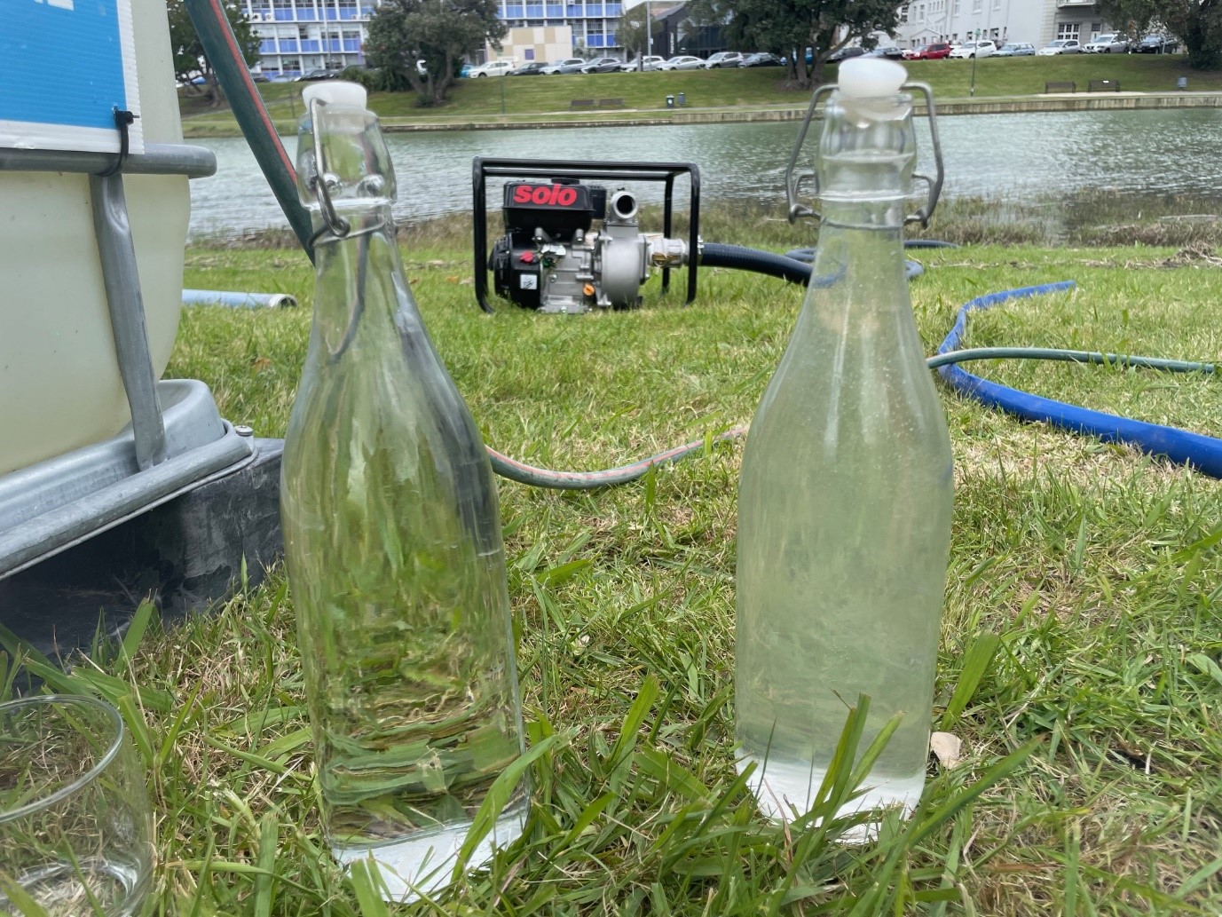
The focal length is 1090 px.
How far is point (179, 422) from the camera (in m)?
0.796
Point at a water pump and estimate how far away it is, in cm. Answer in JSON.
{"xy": [579, 233], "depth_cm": 218.0}
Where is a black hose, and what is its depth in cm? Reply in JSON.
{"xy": [774, 262], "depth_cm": 216.4}
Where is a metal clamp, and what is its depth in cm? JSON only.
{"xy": [806, 174], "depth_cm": 47.6}
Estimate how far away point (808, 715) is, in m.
0.535
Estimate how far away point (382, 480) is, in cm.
49.4
